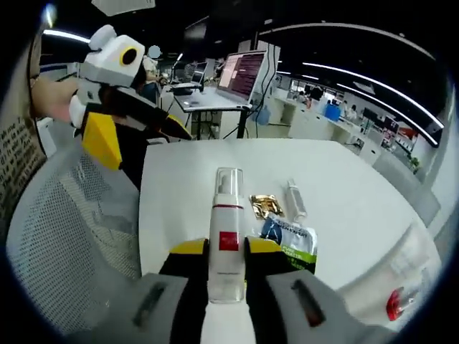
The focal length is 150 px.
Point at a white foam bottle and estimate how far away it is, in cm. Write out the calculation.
Pixel: (227, 229)
Opposite edges: (209, 235), (244, 235)
Size in the image = 244 - 209 = 35 px
True size ≈ 2.6 cm
Distance from the camera = focal length · true size / size in the image = 150 · 2.6 / 35 = 11.1 cm
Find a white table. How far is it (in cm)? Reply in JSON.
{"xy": [179, 187], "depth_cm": 32.3}
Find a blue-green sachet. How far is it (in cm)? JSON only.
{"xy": [288, 237], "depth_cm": 24.0}
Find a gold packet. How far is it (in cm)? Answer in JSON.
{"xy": [265, 206], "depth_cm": 30.7}
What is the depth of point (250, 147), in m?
0.544
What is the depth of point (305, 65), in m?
3.855
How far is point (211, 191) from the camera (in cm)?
32.6
